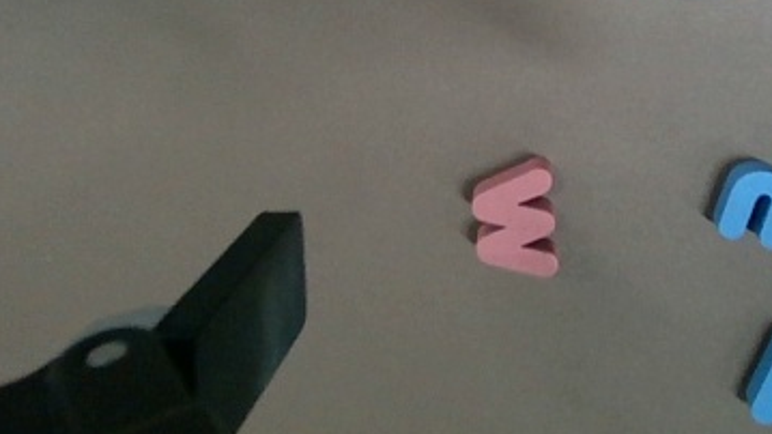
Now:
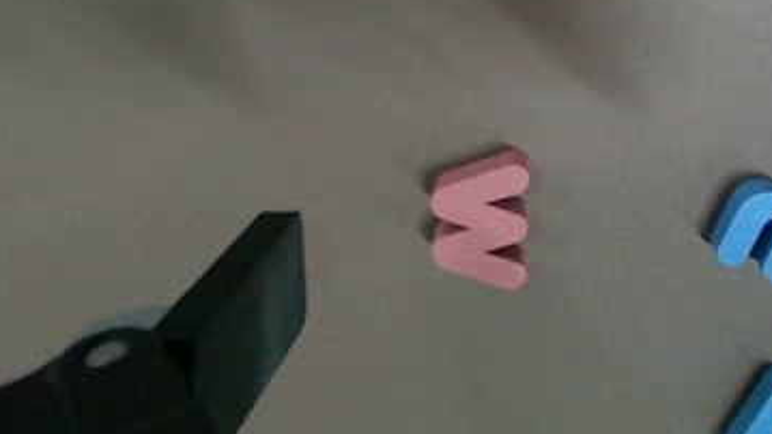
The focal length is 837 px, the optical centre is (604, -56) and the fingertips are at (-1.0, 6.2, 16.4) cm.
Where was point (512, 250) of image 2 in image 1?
[544, 242]
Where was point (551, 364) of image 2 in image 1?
[588, 340]
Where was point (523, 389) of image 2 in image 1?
[566, 365]
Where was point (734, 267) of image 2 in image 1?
[735, 239]
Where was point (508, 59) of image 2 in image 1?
[523, 78]
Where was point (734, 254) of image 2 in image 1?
[733, 228]
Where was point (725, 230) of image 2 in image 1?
[724, 208]
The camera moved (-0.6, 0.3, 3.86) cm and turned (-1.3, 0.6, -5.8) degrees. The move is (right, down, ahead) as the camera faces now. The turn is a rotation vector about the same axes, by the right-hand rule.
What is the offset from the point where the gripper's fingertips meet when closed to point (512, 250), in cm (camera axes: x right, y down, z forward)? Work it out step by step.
Same point in image 1: (544, 242)
Lens distortion: small
With the camera's turn undone = (544, 242) rotated by (1.3, -0.6, 5.8) degrees = (507, 213)
Disparity in y = 213 - 250 = -37 px
Pixels from centre = 213 - (-56) = 269 px
Depth = (focal length * move down - pixels from centre * move ahead) / disparity = (837 * 0.3 - 269 * 3.86) / (-37) = (251.1 - 1038.34) / (-37) = -787.24 / (-37) = 21.3 cm
Right of the camera = (x - centre x) * depth / focal length = (512 - 604) * 21.3 / 837 = -2.3 cm
Down from the camera = (y - centre y) * depth / focal length = (250 - (-56)) * 21.3 / 837 = 7.8 cm
Offset = (right, down, depth) - fingertips = (-2.3, 7.8, 21.3) - (-1.0, 6.2, 16.4) = (-1.3, 1.6, 4.9) cm
Between the fingers? no
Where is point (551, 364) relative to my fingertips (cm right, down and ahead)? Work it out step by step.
Same point in image 1: (588, 340)
Lens distortion: small
With the camera's turn undone = (588, 340) rotated by (1.3, -0.6, 5.8) degrees = (541, 313)
Disparity in y = 313 - 364 = -51 px
Pixels from centre = 313 - (-56) = 369 px
Depth = (focal length * move down - pixels from centre * move ahead) / disparity = (837 * 0.3 - 369 * 3.86) / (-51) = (251.1 - 1424.34) / (-51) = -1173.24 / (-51) = 23.0 cm
Right of the camera = (x - centre x) * depth / focal length = (551 - 604) * 23.0 / 837 = -1.5 cm
Down from the camera = (y - centre y) * depth / focal length = (364 - (-56)) * 23.0 / 837 = 11.5 cm
Offset = (right, down, depth) - fingertips = (-1.5, 11.5, 23.0) - (-1.0, 6.2, 16.4) = (-0.5, 5.3, 6.6) cm
Between the fingers? no
